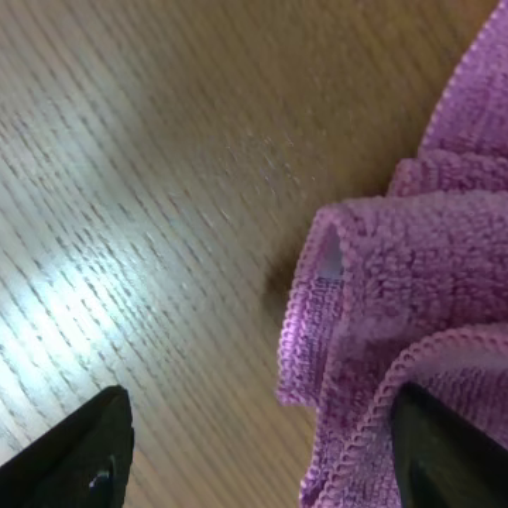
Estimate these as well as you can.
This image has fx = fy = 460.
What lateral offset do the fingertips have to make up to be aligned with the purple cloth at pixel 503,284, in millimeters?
Right by 48mm.
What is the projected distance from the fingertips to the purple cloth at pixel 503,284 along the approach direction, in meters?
0.007m.
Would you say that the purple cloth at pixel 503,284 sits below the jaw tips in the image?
No.
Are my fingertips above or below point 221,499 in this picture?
Above.
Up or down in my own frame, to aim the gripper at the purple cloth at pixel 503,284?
Up.
